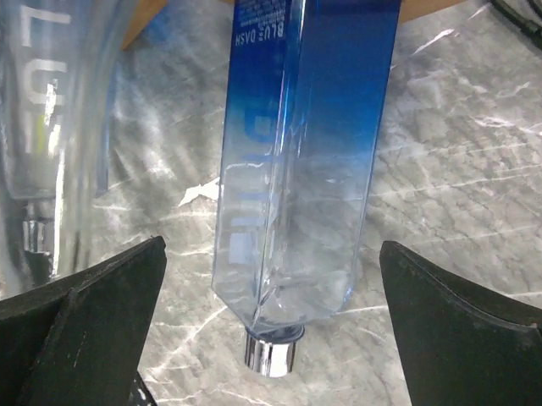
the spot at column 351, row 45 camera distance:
15.8 centimeters
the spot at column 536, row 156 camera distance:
21.6 centimeters
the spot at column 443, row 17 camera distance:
22.2 centimeters
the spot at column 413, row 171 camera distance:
23.3 centimeters
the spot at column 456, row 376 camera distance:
8.1 centimeters
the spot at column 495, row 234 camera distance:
22.5 centimeters
